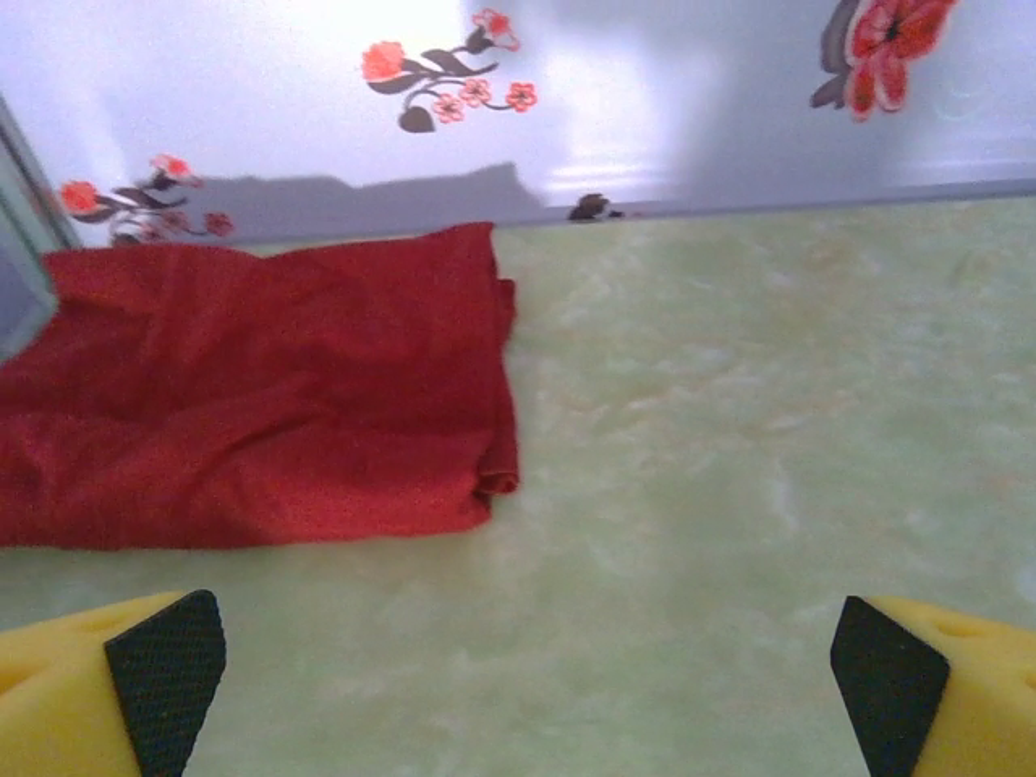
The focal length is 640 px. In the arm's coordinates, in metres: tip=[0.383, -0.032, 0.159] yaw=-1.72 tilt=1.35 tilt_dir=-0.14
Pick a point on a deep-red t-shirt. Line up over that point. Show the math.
Deep-red t-shirt: at (259, 397)
Where the gripper would land: below the picture
Error right in the picture: about -0.121 m
Error up in the picture: about 0.155 m
Picture right, in the arm's axes = (cos(yaw), sin(yaw)) = (cos(-1.72), sin(-1.72)) = (-0.149, -0.989)
Picture up, in the arm's axes = (-sin(yaw), cos(yaw)) = (0.989, -0.149)
Move = error right * picture right + error up * picture up = -0.121 * (-0.149, -0.989) + 0.155 * (0.989, -0.149) = (0.171, 0.097) m
Target = tip + move = (0.383, -0.032) + (0.171, 0.097) = (0.554, 0.065) m
Length of the move = sqrt(0.171^2 + 0.097^2) = 0.197 m
Lined up before the move (within 0.02 m)? 0.197 >= 0.02, so no
